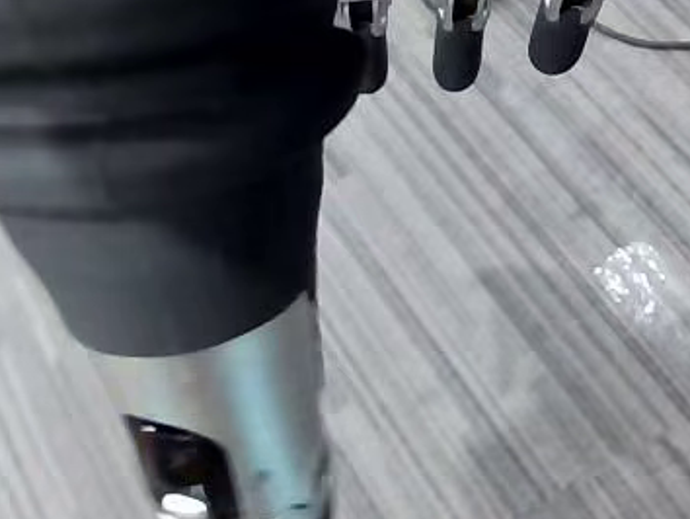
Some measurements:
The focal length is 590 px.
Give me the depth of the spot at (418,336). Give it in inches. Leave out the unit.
26.9

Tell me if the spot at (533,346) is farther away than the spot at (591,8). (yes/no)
yes

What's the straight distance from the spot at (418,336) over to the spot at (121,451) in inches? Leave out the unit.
21.5

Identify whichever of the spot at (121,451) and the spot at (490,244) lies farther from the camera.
spot at (121,451)

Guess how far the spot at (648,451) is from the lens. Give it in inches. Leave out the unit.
22.6

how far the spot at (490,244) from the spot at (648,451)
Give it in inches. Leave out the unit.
9.8

